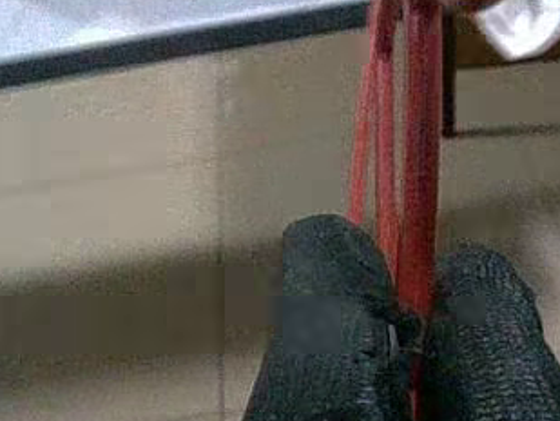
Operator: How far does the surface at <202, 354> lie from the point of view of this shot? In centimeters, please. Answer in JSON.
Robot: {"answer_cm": 105.7}
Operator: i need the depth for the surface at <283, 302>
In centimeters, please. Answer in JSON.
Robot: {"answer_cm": 7.7}
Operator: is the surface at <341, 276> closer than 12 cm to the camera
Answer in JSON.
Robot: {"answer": true}
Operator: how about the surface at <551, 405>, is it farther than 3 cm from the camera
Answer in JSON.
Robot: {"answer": true}
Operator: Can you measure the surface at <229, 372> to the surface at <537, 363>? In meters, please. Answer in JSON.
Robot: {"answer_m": 0.991}
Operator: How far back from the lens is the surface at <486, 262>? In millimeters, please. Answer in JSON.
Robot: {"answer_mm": 82}
